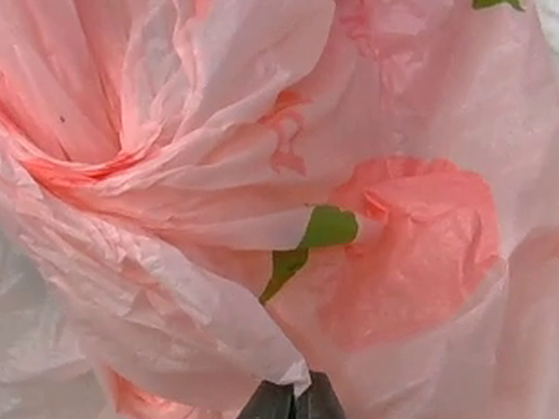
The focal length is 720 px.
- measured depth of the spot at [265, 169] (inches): 5.5
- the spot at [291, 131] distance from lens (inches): 5.6
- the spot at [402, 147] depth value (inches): 6.1
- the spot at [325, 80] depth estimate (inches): 5.8
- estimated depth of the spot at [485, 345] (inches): 5.8
